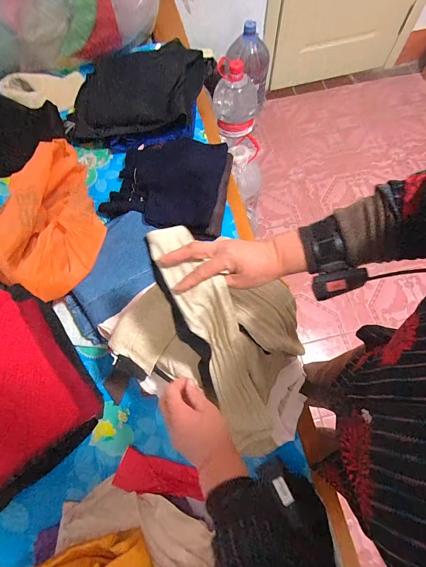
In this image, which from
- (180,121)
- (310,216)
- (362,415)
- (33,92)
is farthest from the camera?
(310,216)

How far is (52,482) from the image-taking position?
593 mm

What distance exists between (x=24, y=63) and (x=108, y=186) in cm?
54.0

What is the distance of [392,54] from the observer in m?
2.076

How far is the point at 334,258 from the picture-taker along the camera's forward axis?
1.261 ft

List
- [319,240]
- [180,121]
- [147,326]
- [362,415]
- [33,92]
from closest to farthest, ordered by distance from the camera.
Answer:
1. [362,415]
2. [319,240]
3. [147,326]
4. [180,121]
5. [33,92]

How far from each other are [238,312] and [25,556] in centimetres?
60.8

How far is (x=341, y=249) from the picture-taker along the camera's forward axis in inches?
14.88

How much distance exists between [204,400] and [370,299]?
3.677ft

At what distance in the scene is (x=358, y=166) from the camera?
1668 mm

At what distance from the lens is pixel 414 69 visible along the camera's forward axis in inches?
75.71

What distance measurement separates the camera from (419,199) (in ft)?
1.065

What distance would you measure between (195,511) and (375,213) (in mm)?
586

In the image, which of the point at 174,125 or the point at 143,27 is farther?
the point at 143,27

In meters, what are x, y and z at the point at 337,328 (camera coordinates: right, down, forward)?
(0.554, 0.202, 1.292)

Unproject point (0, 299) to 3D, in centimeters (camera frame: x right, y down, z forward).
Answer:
(-31.9, 2.4, 43.7)

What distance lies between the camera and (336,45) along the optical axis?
1782mm

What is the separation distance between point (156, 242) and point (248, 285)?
0.146 metres

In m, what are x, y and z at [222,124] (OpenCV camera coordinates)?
(0.048, -0.841, 1.537)

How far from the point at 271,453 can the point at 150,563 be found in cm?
27.0

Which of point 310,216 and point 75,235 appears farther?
point 310,216

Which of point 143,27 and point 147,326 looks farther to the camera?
point 143,27

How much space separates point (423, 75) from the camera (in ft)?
5.988
